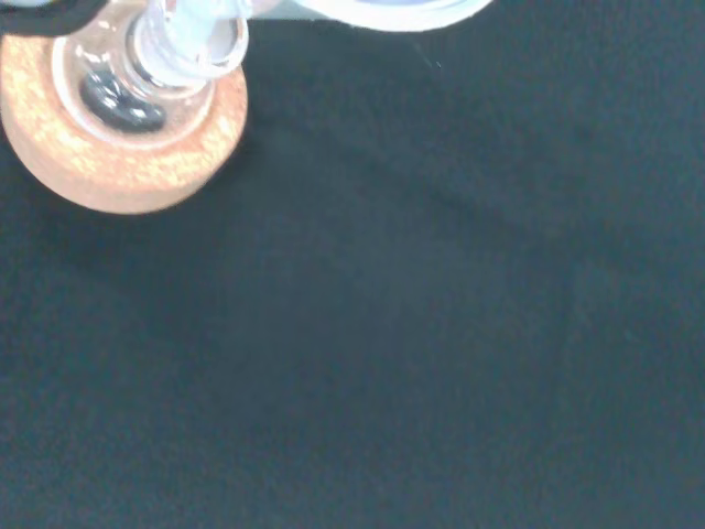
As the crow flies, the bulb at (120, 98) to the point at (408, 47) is 15 centimeters.
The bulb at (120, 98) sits 21 centimeters from the camera.
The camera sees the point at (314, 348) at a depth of 27 centimeters.
